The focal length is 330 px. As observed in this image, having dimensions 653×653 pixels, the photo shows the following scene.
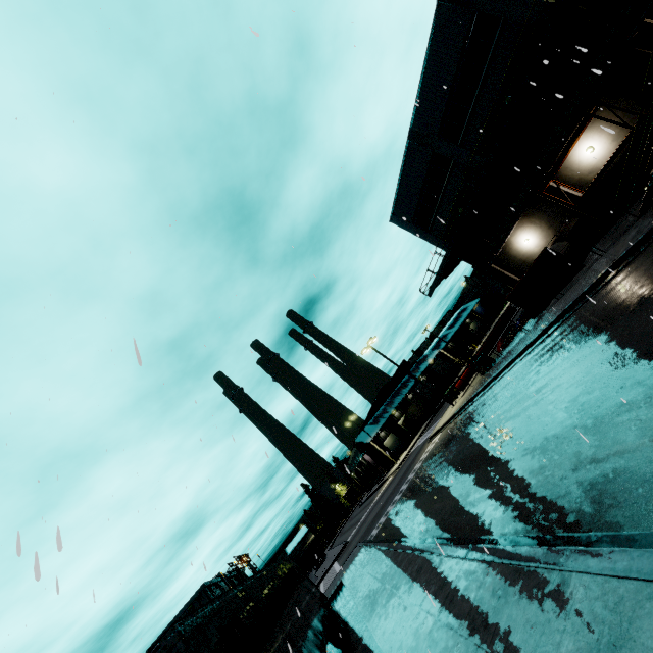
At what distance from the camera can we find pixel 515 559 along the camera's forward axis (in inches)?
209

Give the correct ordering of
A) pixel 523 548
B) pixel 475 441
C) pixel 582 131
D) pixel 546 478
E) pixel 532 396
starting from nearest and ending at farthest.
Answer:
pixel 523 548 → pixel 546 478 → pixel 532 396 → pixel 475 441 → pixel 582 131

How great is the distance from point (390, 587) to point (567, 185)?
80.4 ft

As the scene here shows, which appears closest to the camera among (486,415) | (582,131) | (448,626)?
(448,626)

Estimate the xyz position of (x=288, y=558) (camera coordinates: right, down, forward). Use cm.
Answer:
(-197, 1194, 1680)

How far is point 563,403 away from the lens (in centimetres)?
858

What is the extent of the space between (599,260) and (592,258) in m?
3.45

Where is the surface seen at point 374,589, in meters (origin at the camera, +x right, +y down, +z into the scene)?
(1.85, 10.03, 12.46)

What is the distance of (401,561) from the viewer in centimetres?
1162

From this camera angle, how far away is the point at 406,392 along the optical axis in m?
60.8

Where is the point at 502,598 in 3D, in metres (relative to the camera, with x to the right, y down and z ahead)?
(2.70, 4.18, 5.02)

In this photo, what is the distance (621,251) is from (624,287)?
3019 millimetres

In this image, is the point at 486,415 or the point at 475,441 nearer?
the point at 475,441

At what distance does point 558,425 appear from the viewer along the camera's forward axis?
7.96 meters

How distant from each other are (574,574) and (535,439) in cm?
536

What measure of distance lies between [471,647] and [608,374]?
6.10 meters

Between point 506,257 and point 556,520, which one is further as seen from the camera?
point 506,257

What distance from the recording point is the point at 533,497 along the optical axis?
6.82 metres

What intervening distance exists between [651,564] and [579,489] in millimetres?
2687

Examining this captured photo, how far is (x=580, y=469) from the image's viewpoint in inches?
234

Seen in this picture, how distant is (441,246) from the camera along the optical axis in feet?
100

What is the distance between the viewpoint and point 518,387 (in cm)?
1412
